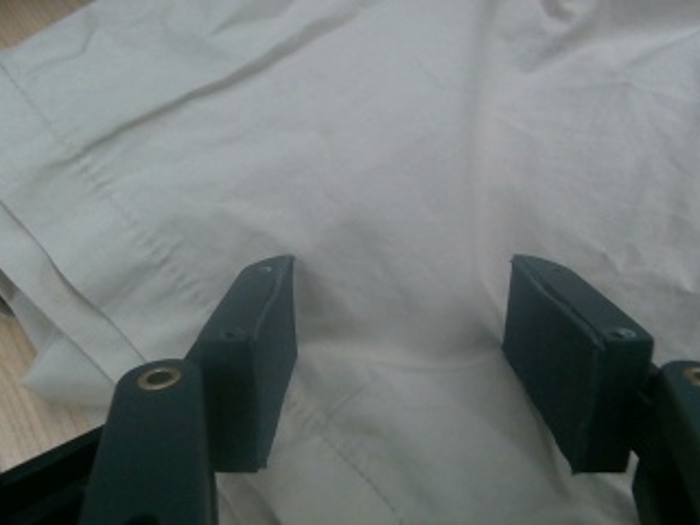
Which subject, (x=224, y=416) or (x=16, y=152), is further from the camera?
(x=16, y=152)

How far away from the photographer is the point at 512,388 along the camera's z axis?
8.9cm

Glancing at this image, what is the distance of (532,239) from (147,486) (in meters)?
0.086

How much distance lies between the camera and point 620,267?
9.8 cm

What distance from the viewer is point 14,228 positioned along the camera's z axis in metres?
0.099

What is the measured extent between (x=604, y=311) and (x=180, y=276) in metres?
0.079

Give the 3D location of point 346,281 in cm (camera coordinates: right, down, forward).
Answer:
(-0.1, 0.4, 9.8)

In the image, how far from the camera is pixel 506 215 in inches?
4.25

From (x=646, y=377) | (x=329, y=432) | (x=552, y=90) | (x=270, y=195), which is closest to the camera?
(x=646, y=377)

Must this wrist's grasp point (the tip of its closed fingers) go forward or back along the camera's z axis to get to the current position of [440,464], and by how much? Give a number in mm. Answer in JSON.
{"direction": "back", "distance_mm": 27}

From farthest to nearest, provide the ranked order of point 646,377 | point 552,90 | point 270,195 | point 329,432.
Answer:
point 552,90 → point 270,195 → point 329,432 → point 646,377

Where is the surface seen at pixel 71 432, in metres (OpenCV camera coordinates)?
(-0.058, 0.035, 0.099)

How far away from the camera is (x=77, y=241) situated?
99mm

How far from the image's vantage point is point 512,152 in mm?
121

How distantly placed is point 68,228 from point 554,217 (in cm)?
10.5

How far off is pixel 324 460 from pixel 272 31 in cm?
12.2

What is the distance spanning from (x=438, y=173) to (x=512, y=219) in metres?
0.021

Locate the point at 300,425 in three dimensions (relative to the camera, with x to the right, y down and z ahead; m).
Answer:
(-0.009, 0.031, 0.090)

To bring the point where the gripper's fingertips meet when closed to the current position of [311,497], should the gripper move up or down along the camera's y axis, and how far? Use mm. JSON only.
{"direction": "down", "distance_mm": 36}

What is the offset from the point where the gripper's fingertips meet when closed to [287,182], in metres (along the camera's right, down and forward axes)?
(-0.026, -0.025, 0.002)

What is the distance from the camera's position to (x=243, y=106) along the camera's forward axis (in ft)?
0.424

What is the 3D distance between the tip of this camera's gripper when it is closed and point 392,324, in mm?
19

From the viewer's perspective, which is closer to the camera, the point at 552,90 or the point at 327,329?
the point at 327,329

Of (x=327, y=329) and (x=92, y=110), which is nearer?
(x=327, y=329)

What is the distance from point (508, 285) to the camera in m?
0.098

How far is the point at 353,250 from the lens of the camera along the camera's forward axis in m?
0.102
